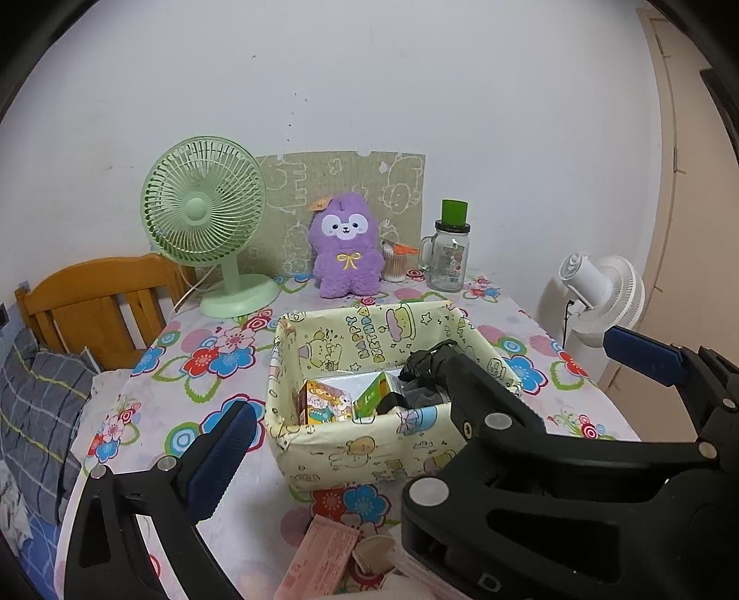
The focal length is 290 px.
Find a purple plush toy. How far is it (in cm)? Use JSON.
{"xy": [347, 249], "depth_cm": 51.8}
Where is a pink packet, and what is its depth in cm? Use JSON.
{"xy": [319, 559], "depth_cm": 15.5}
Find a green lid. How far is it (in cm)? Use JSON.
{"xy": [454, 212], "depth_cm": 49.9}
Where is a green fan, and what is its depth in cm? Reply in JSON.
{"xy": [208, 222], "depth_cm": 35.2}
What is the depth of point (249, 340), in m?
0.42
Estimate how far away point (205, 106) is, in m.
0.40
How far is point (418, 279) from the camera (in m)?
0.63
